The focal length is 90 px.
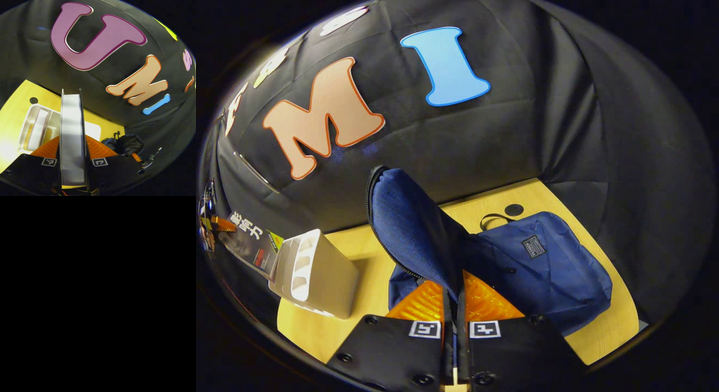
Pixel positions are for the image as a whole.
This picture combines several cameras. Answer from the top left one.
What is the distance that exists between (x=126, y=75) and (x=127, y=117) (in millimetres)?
492

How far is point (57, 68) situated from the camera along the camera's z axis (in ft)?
1.18

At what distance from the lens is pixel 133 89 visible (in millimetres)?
452

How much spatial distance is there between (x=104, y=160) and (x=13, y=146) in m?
0.47

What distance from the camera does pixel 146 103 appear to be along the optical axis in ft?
1.83

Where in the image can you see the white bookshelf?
(27,122)

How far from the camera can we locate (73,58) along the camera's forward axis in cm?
30.2

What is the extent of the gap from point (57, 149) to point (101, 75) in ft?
1.21

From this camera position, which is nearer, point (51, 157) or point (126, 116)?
point (51, 157)

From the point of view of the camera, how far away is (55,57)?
305mm

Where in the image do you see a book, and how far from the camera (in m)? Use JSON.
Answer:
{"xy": [71, 114], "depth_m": 0.123}

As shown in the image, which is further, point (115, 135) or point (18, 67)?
point (115, 135)

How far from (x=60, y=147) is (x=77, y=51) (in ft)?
1.10

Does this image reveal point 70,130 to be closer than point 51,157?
No

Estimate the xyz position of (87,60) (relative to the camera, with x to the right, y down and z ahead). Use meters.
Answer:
(-0.029, -0.153, 0.285)

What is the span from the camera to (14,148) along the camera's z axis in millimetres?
199

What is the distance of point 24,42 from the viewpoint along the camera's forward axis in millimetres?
194

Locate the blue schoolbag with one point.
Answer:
(127,143)

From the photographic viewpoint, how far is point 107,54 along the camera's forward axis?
9.00 inches

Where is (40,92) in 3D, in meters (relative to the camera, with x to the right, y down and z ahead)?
(-0.383, -0.042, 0.499)
